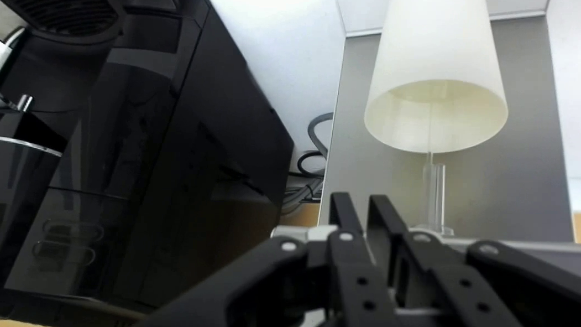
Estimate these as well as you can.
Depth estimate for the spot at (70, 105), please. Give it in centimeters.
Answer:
The depth of the spot at (70, 105) is 42.2 centimeters.
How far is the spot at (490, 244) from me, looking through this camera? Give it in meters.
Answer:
Along the camera's viewing axis, the spot at (490, 244) is 0.122 meters out.
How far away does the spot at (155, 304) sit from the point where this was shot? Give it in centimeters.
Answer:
In this image, the depth of the spot at (155, 304) is roughly 34.3 centimeters.
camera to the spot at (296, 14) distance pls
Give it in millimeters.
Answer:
The camera sees the spot at (296, 14) at a depth of 423 millimeters.
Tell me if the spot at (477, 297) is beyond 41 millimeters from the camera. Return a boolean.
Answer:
true
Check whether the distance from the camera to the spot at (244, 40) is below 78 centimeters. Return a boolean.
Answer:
true
